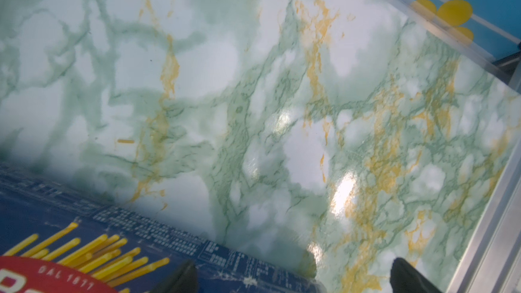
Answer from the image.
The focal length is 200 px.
[request] In image terms, is the Barilla pack left of the end effector?
[reply] yes
[request] Looking at the wrist camera feed, what's the up/down separation between the Barilla pack and the gripper's pointing line?
[reply] Jog 0.6 cm up.
